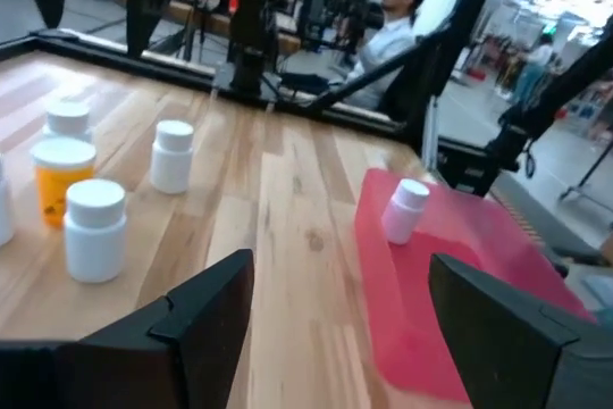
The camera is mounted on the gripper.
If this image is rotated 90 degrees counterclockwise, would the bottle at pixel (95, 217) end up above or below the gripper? below
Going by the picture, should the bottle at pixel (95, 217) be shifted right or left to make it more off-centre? left
